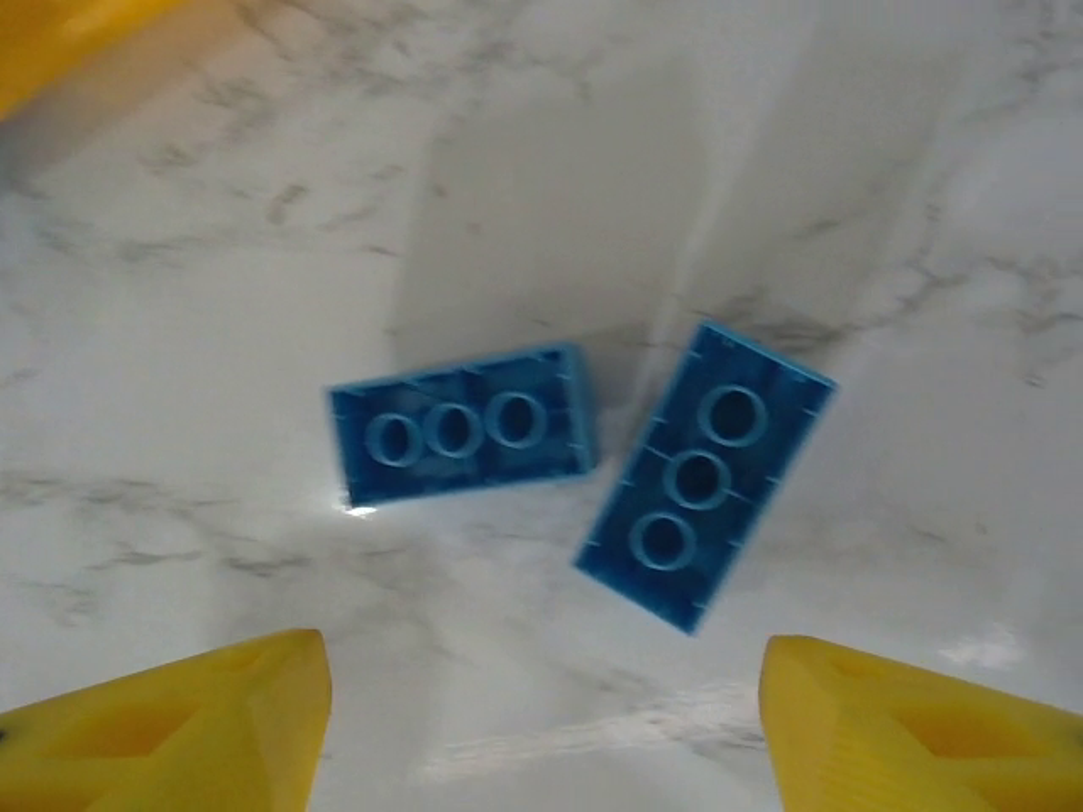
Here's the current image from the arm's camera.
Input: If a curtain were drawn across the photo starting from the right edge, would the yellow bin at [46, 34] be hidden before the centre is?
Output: No.
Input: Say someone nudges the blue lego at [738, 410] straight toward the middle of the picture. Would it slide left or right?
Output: Left.
